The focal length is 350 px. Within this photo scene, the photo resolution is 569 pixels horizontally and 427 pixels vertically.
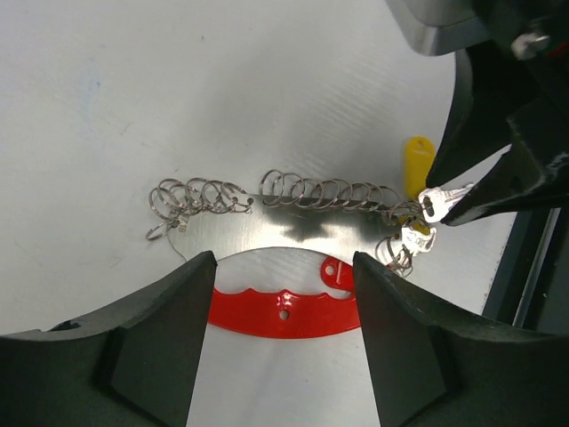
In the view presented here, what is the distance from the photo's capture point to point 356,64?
25.6cm

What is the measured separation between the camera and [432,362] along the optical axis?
0.07 m

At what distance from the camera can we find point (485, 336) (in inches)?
2.38

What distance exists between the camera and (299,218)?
23.0 centimetres

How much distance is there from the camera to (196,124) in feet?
0.77

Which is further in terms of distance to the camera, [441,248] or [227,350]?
[441,248]

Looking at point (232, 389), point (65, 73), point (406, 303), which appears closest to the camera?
point (406, 303)

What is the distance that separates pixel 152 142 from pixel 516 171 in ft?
0.67

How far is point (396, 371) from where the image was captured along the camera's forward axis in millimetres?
93

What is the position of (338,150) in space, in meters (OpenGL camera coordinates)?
(0.041, 0.050, -0.243)

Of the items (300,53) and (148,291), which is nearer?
(148,291)

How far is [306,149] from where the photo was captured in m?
0.24

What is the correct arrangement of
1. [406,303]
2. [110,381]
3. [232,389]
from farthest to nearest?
[232,389] → [406,303] → [110,381]

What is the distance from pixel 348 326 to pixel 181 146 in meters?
0.16

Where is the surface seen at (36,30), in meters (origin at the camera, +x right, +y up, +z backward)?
(-0.163, 0.130, -0.234)

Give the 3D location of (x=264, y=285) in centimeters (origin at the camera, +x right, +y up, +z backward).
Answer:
(-1.0, -4.0, -22.1)

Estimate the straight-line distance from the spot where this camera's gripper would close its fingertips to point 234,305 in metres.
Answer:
0.08

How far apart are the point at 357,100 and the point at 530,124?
153mm

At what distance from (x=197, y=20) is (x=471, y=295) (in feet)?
0.90

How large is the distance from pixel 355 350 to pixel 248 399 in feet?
0.24

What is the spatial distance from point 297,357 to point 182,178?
0.14 meters

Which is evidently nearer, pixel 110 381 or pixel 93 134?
pixel 110 381

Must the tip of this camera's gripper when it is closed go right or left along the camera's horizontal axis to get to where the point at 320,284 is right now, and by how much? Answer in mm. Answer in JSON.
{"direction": "right", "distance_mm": 28}

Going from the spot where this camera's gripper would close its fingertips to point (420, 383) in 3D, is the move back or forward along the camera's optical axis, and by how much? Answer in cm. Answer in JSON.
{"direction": "back", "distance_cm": 7.3}

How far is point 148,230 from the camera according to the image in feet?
0.72

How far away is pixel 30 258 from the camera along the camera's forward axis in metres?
0.21

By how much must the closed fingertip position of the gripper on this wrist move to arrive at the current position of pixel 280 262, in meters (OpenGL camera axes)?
(0.002, -0.009, -0.075)
